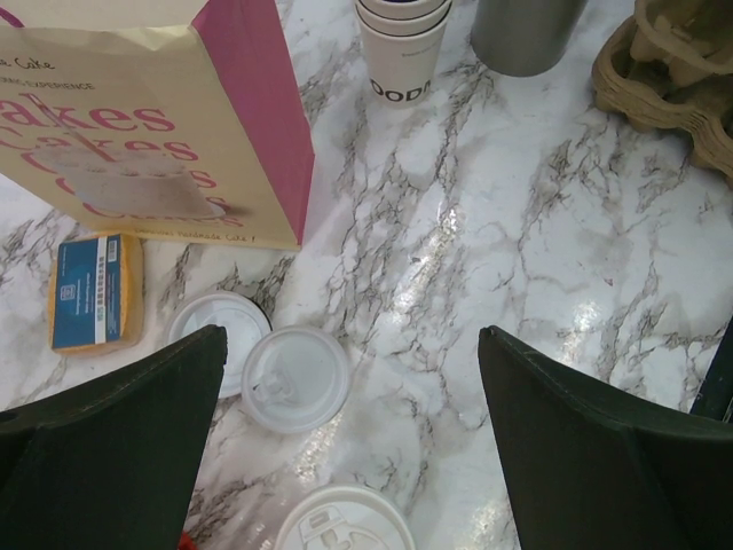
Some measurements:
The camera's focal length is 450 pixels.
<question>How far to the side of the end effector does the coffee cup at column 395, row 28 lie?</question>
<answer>The horizontal offset in the image from the tool tip to the coffee cup at column 395, row 28 is 2.8cm to the right.</answer>
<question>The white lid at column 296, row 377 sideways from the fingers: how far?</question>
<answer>Compared with the fingertips, the white lid at column 296, row 377 sits off to the side by 5.7cm to the left.</answer>
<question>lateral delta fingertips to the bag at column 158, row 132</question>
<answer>For the fingers to line up with the bag at column 158, row 132, the hand should shift 11.6cm to the left.</answer>
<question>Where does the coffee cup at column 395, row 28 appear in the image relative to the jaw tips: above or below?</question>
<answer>The coffee cup at column 395, row 28 appears above the jaw tips in the image.</answer>
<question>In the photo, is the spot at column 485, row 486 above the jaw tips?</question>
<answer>No.</answer>
